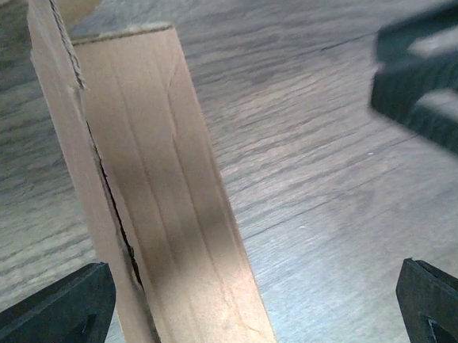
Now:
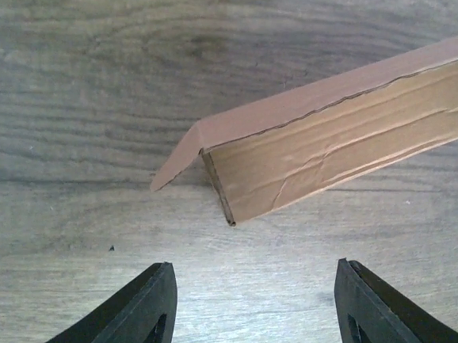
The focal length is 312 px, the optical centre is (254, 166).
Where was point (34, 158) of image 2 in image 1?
out of view
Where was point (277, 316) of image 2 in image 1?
out of view
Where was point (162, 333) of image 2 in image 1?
on the gripper
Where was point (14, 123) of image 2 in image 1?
out of view
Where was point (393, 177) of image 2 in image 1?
[277, 207]
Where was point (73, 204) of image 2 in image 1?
out of view
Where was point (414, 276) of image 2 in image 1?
[334, 300]
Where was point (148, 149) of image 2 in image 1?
out of view
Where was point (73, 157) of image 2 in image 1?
out of view
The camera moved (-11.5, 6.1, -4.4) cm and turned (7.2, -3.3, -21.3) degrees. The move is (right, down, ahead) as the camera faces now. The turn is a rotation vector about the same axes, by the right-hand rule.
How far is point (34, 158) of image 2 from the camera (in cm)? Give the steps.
Match in image 1: out of view, so can't triangulate
Depth ≈ 21.4 cm
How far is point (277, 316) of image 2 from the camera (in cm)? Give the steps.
Match in image 1: out of view, so can't triangulate
Depth ≈ 24.4 cm
